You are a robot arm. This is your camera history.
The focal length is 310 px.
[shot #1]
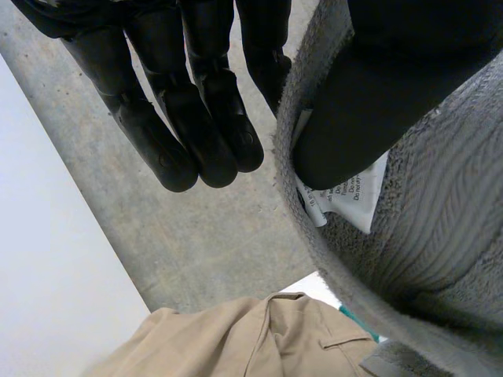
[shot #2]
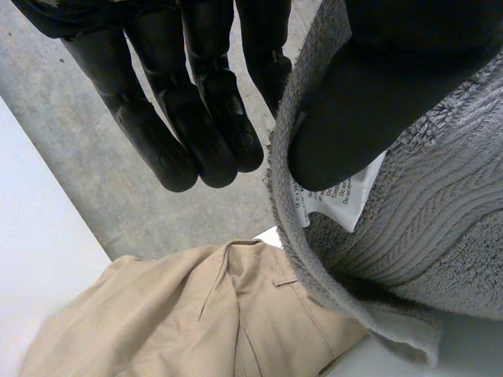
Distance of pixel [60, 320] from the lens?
about 337 millimeters

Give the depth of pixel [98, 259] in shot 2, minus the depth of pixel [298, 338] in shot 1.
234 millimeters

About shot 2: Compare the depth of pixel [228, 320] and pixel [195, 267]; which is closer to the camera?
pixel [228, 320]

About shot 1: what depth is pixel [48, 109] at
about 585 millimeters

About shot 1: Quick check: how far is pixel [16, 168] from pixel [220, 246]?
about 363 millimeters

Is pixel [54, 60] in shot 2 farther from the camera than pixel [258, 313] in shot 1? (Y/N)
Y

